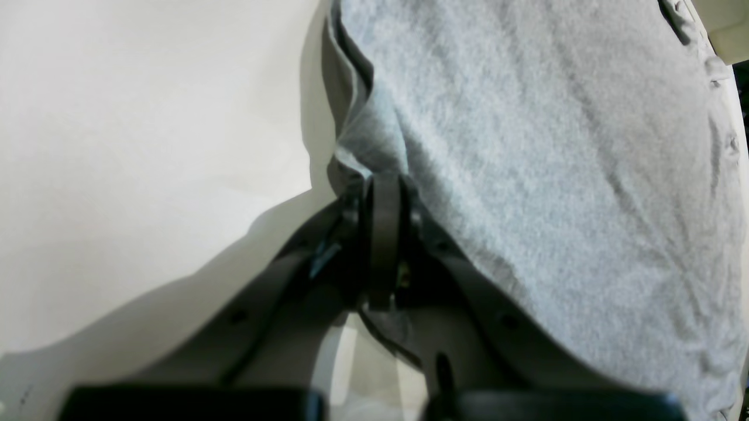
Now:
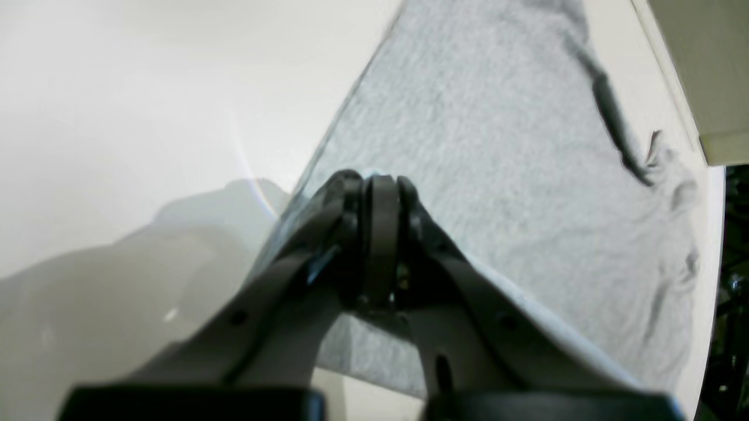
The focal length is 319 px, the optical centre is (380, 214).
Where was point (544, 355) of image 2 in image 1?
on the gripper
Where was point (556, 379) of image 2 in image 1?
on the gripper
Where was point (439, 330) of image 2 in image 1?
on the gripper
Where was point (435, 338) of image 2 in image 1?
on the gripper
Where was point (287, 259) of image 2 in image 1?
on the gripper
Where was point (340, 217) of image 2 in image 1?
on the gripper
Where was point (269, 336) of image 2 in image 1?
on the gripper
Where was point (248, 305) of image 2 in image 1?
on the gripper
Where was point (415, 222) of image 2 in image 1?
on the gripper
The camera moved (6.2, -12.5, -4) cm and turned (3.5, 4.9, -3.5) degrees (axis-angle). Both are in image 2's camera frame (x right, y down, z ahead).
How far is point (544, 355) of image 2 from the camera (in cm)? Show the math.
In image 1: it moves with the camera, so can't triangulate
Depth by eye ≈ 5.6 cm
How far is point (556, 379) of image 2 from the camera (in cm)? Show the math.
In image 1: it moves with the camera, so can't triangulate
Depth by eye ≈ 5.1 cm
